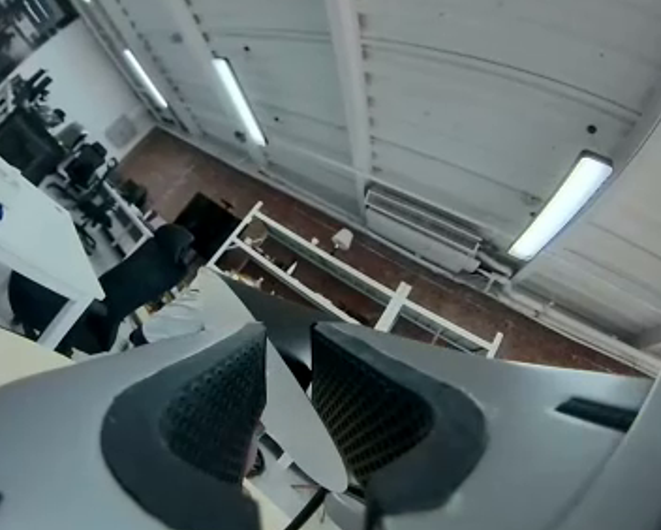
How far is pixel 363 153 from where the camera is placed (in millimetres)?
2657

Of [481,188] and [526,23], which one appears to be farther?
[481,188]

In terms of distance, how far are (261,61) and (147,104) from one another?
3.07 meters

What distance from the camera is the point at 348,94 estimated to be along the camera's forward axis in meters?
1.96

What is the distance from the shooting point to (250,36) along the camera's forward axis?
79.77 inches

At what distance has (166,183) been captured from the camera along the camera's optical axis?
4.41 m

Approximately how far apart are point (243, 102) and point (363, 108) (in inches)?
50.67

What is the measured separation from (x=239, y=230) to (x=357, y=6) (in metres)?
2.67

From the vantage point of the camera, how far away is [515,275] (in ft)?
9.34

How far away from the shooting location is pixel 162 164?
4496 mm

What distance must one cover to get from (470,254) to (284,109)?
8.449 feet

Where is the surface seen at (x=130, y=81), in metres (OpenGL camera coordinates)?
(-3.449, 3.031, -3.426)

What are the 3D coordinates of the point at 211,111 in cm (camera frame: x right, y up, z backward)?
(-188.7, 239.7, -378.0)

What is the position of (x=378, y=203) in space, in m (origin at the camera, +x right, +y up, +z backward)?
(0.538, 0.655, -3.086)

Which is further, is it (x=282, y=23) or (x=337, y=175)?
(x=337, y=175)

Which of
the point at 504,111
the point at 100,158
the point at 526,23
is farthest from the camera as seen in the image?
the point at 100,158

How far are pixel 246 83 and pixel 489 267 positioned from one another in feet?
11.32

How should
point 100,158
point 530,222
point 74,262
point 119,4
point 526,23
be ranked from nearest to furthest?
point 74,262, point 526,23, point 530,222, point 119,4, point 100,158

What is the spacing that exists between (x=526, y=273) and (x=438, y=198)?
46.39 inches

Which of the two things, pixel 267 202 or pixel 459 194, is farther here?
pixel 267 202

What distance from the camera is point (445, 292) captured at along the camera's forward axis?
3.38m

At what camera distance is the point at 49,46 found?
231.7 centimetres

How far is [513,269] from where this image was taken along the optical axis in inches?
113.68
